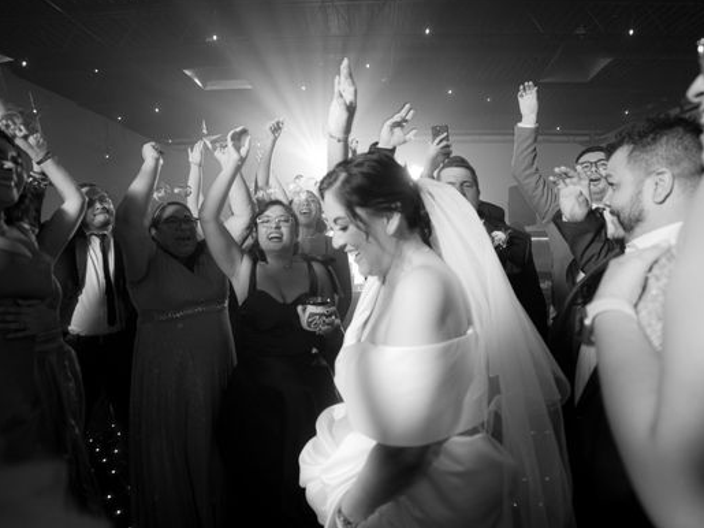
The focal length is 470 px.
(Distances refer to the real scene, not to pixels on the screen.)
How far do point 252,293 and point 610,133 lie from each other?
43.4 feet

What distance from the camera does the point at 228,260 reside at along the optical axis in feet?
9.13

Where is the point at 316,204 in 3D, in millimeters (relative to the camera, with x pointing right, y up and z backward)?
(-363, 620, -4858)

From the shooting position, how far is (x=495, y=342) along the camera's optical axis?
1.70m

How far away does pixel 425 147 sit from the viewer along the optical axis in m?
13.5

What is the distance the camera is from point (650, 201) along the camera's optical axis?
149 centimetres

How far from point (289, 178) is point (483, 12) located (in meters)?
7.82

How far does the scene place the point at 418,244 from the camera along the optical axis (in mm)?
1709

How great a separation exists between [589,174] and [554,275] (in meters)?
0.74

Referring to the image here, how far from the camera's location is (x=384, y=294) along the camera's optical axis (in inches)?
67.0

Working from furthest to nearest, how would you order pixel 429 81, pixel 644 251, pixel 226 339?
1. pixel 429 81
2. pixel 226 339
3. pixel 644 251

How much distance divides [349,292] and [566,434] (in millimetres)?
2144

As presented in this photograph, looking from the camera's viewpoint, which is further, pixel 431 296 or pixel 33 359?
pixel 33 359

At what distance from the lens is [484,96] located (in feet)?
35.2

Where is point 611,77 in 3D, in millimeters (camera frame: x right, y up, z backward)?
(5517, 3959, -9587)

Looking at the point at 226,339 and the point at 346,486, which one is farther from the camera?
the point at 226,339

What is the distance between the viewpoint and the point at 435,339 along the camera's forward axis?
139 centimetres

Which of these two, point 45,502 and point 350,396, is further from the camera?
point 350,396

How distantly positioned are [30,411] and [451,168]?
8.71 feet

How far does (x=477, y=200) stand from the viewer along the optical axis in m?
3.34

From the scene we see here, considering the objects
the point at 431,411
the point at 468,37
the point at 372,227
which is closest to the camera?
the point at 431,411

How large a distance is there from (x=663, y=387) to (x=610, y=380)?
13 centimetres

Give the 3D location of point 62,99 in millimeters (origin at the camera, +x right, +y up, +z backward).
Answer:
(-6413, 3662, -10494)
